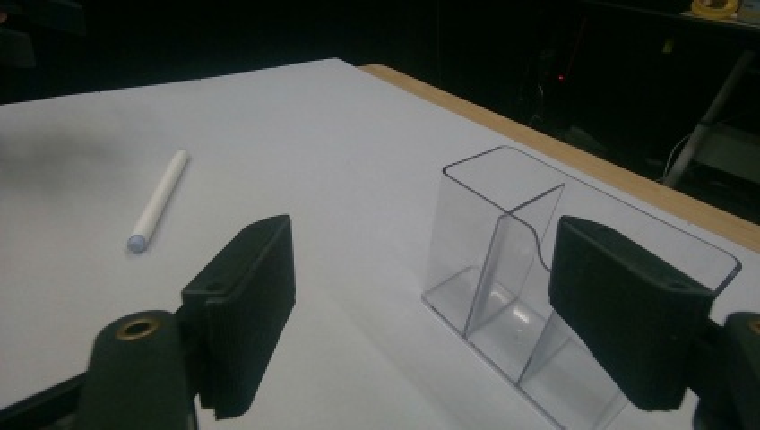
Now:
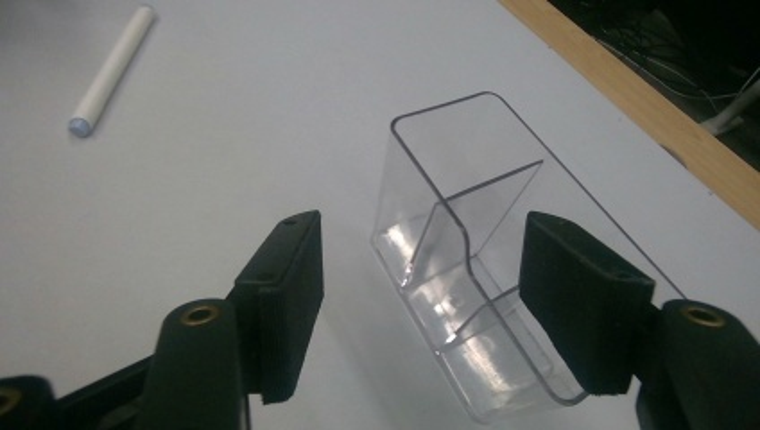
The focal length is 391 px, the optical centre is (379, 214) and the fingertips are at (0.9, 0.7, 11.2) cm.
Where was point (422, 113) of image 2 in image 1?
[462, 162]
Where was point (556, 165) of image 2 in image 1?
[577, 184]
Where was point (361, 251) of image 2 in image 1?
[415, 309]
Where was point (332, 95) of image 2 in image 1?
[354, 196]
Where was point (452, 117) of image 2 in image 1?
[483, 165]
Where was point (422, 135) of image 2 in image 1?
[468, 176]
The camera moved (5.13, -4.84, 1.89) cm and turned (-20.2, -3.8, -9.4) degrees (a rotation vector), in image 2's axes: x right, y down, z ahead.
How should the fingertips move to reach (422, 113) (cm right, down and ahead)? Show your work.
Match in image 1: (462, 162)
Lens distortion: small
Corrected for the turn = (462, 162) rotated by (20.2, 3.8, 9.4) degrees = (522, 26)
Disparity in x = 522 - 422 = 100 px
Pixels from centre = 522 - 379 = 143 px
Depth = (focal length * move right - pixels from centre * move ahead) / disparity = (391 * 5.13 - 143 * 1.89) / 100 = (2005.83 - 270.27) / 100 = 1735.56 / 100 = 17.4 cm
Right of the camera = (x - centre x) * depth / focal length = (422 - 379) * 17.4 / 391 = 1.9 cm
Down from the camera = (y - centre y) * depth / focal length = (113 - 214) * 17.4 / 391 = -4.5 cm
Offset = (right, down, depth) - fingertips = (1.9, -4.5, 17.4) - (0.9, 0.7, 11.2) = (1.0, -5.2, 6.2) cm
Would closing now pinch that exact spot? no
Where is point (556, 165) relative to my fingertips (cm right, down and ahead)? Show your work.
Match in image 1: (577, 184)
Lens distortion: small
Corrected for the turn = (577, 184) rotated by (20.2, 3.8, 9.4) degrees = (644, 73)
Disparity in y = 73 - 165 = -92 px
Pixels from centre = 73 - 214 = -141 px
Depth = (focal length * move down - pixels from centre * move ahead) / disparity = (391 * (-4.84) - (-141) * 1.89) / (-92) = (-1892.44 - (-266.49)) / (-92) = -1625.95 / (-92) = 17.7 cm
Right of the camera = (x - centre x) * depth / focal length = (556 - 379) * 17.7 / 391 = 8.0 cm
Down from the camera = (y - centre y) * depth / focal length = (165 - 214) * 17.7 / 391 = -2.2 cm
Offset = (right, down, depth) - fingertips = (8.0, -2.2, 17.7) - (0.9, 0.7, 11.2) = (7.1, -2.9, 6.5) cm
Would closing now pinch that exact spot? no
